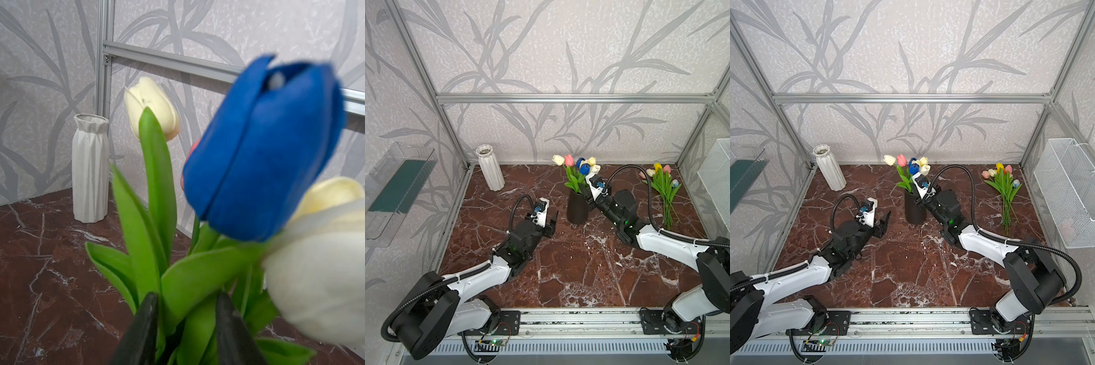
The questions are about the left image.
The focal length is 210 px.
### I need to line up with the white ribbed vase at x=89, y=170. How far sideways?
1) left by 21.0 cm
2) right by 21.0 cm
1)

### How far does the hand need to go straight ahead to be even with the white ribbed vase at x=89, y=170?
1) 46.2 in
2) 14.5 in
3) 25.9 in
2)

